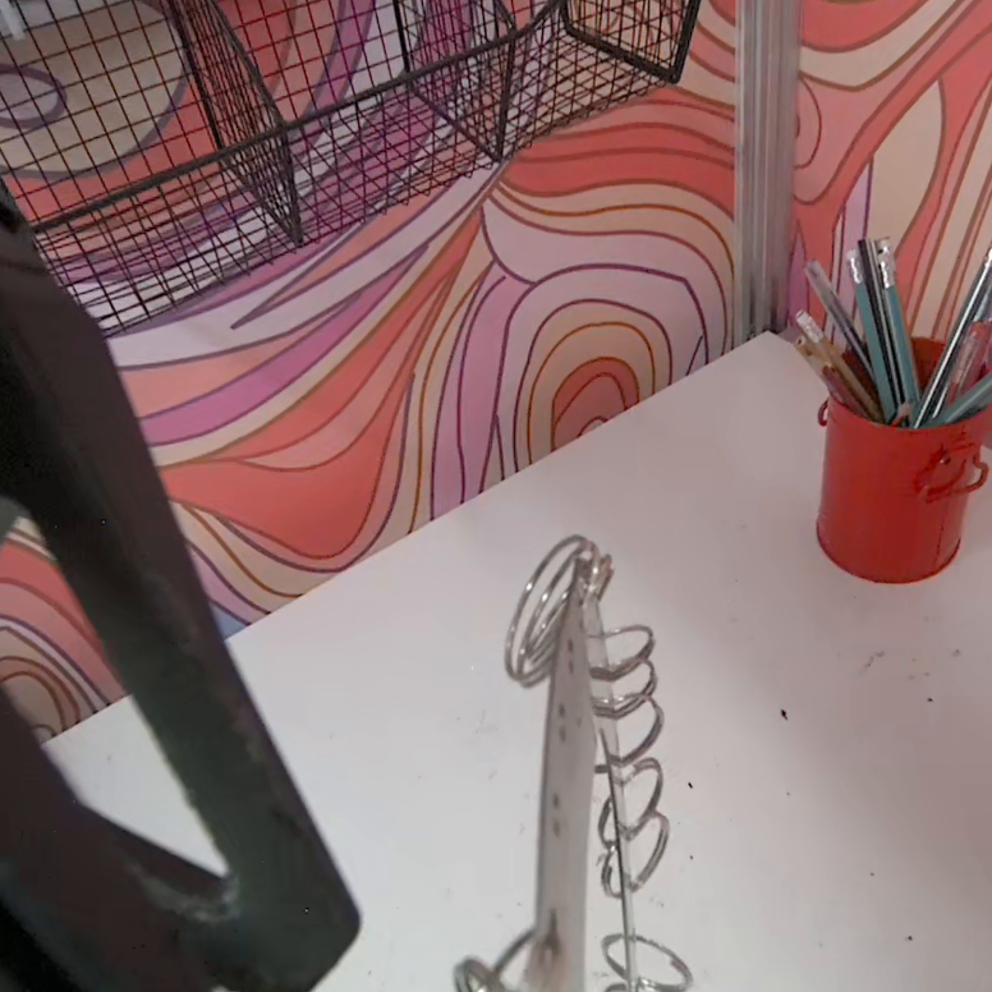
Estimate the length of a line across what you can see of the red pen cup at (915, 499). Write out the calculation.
Actual size: about 8.6 cm
Endpoints: (823, 487), (966, 507)
Apparent size = sqrt((966 - 823)^2 + (507 - 487)^2) = 144 px
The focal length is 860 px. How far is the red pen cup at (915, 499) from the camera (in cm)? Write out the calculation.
Distance = focal length * actual size / apparent size = 860 * 8.6 / 144 = 51.4 cm
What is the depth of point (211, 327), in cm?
56.9
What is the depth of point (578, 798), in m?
0.105
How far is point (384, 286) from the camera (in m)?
0.618
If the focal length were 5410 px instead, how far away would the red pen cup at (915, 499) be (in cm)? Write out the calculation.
Distance = focal length * actual size / apparent size = 5410 * 8.6 / 144 = 323.1 cm
